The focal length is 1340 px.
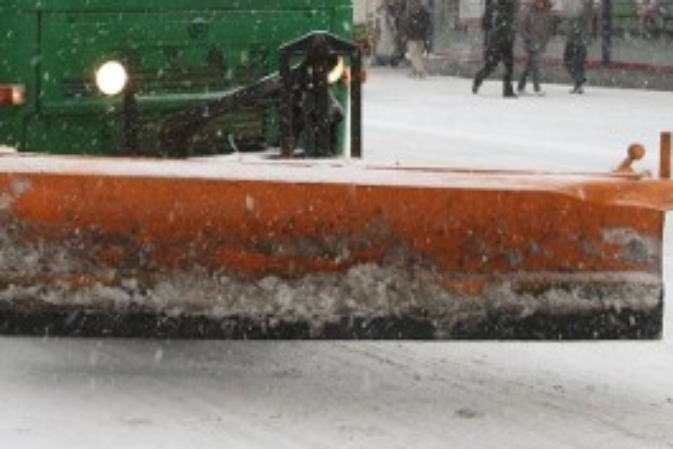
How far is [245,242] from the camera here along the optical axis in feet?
16.6

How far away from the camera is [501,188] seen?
5117 millimetres

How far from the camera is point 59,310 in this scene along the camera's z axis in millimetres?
5077

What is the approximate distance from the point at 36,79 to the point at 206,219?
1301mm

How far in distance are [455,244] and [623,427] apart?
947 millimetres

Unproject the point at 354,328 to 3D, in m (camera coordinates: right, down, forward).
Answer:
(0.06, 0.39, 5.15)

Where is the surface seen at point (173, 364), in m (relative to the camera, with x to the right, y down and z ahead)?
(-0.71, 0.61, 5.93)

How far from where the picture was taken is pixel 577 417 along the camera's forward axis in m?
5.40

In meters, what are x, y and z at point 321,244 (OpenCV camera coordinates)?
(-0.06, 0.08, 5.09)

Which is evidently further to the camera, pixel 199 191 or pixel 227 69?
pixel 227 69

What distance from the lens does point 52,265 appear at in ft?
16.5

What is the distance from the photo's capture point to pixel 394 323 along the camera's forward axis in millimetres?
5155

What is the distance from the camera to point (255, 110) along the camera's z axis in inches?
247

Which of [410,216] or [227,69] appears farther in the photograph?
[227,69]

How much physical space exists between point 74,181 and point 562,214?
5.98ft

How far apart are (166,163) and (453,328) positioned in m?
1.26

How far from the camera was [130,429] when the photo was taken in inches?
198

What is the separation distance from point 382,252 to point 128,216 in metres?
0.96

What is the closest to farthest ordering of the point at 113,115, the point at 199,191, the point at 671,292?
the point at 199,191 < the point at 113,115 < the point at 671,292

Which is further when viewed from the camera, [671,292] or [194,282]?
[671,292]

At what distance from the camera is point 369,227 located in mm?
5086

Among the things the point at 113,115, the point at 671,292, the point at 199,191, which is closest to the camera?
the point at 199,191

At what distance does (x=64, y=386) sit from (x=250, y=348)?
1007mm
